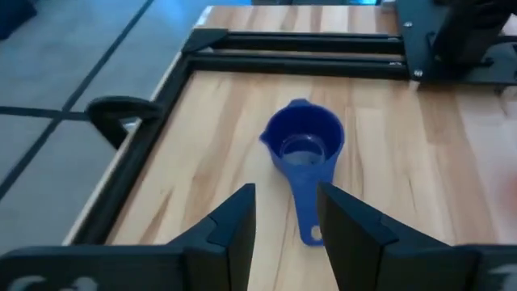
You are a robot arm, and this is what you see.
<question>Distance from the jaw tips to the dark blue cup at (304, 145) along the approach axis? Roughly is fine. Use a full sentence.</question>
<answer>Along the tool axis, the dark blue cup at (304, 145) sits beyond the tool tip by 0.17 m.</answer>
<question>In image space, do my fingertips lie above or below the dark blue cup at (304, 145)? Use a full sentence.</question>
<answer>The fingertips appear below the dark blue cup at (304, 145) in the camera image.</answer>
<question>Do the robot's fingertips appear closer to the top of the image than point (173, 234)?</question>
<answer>Yes.</answer>
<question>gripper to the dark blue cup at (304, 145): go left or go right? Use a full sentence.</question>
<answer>To bring the tool in line with the dark blue cup at (304, 145), nudge it right.</answer>
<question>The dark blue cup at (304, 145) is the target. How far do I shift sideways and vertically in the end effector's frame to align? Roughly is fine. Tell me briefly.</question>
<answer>Go 0.04 m to the right and 0.04 m down.</answer>
